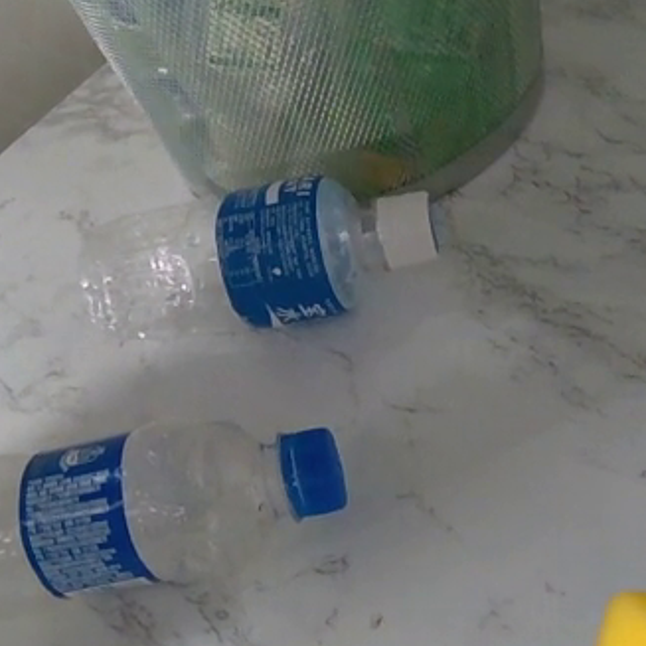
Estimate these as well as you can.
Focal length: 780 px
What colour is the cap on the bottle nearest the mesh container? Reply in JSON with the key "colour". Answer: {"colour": "white"}
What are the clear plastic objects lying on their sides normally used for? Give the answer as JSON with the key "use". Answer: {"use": "holding drinks"}
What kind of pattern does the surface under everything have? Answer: Grey marble-like veining
Width of the white-capped bottle seen at [249, 255] please. (Unit: cm) Digits only. Answer: 6.1
